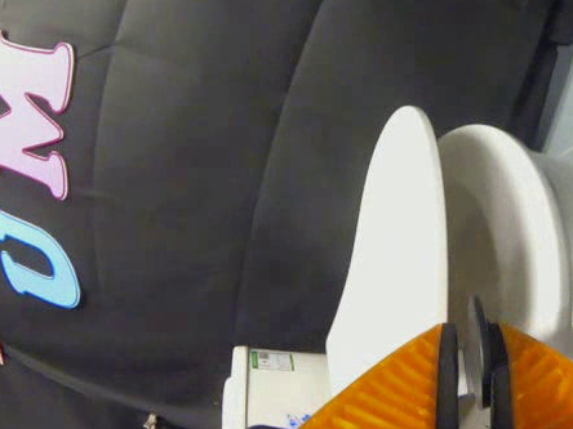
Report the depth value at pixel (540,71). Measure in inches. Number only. 35.9
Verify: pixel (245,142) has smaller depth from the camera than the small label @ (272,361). no
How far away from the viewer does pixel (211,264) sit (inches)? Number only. 40.9
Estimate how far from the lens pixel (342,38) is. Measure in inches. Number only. 31.5
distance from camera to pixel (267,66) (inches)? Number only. 32.2
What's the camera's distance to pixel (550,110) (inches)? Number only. 37.6
